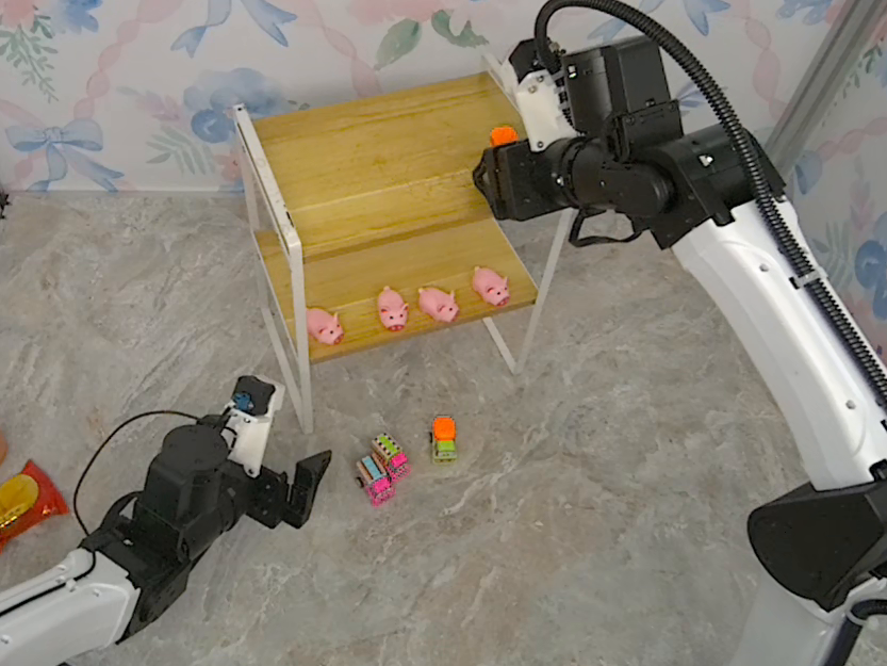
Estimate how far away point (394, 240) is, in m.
0.740
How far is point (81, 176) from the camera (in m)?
1.237
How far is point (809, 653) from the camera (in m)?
0.571
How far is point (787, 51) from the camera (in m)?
1.054
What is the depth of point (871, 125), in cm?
100.4
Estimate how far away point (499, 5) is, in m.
1.017
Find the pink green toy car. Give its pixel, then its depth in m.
(388, 452), 0.927 m
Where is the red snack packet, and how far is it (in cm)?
(25, 498), 90.2 cm
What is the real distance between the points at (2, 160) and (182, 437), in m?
0.708
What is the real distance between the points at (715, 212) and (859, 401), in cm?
13.7
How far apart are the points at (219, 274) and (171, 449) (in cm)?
49.0
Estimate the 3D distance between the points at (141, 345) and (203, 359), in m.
0.089
